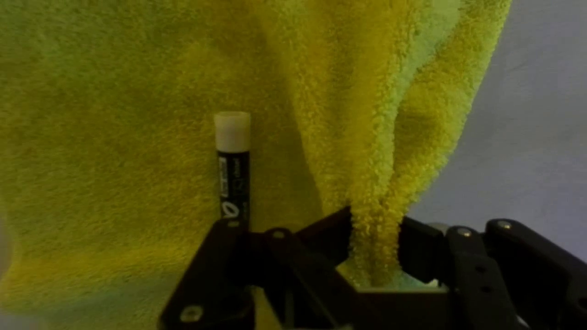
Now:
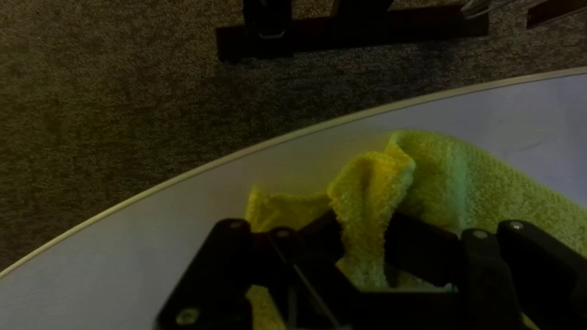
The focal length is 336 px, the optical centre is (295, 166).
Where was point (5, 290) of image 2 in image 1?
out of view
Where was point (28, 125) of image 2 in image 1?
out of view
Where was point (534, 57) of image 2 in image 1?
out of view
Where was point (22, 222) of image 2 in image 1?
out of view
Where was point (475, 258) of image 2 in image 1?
on the gripper
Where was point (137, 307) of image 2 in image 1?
out of view
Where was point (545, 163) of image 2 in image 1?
out of view
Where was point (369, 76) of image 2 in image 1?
out of view
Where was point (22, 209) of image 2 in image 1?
out of view
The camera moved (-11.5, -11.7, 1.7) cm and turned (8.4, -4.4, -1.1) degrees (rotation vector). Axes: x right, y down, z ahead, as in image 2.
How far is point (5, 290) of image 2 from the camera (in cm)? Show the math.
Same point in image 1: out of view, so can't triangulate
Estimated depth ≈ 18.2 cm
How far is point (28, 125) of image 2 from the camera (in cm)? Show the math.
Same point in image 1: out of view, so can't triangulate
Estimated depth ≈ 98.4 cm
